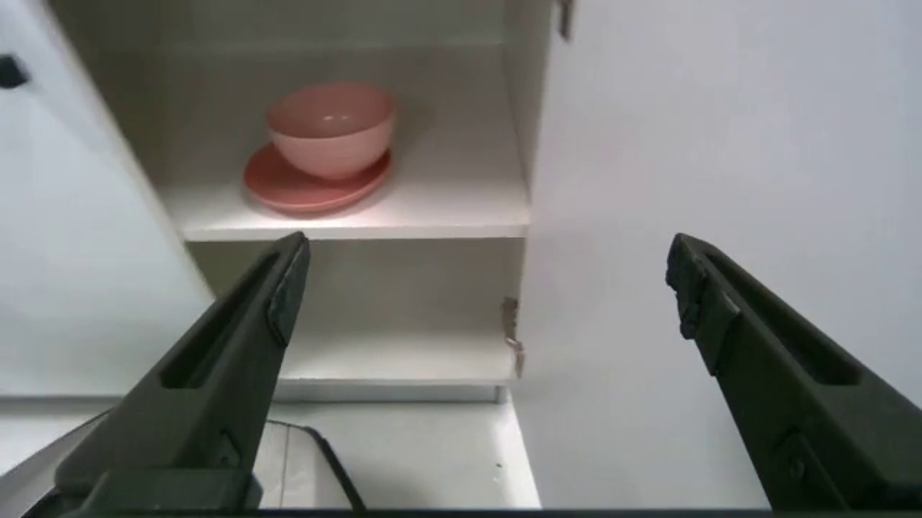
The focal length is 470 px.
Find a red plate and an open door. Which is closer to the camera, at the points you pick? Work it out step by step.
Red plate: at (288, 187), depth ≈ 50.9 cm
Open door: at (721, 216), depth ≈ 19.2 cm
Depths: 19.2 < 50.9
Closer to the camera: open door
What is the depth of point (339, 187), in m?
0.505
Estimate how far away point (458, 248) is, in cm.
82.1
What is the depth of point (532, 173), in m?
0.467
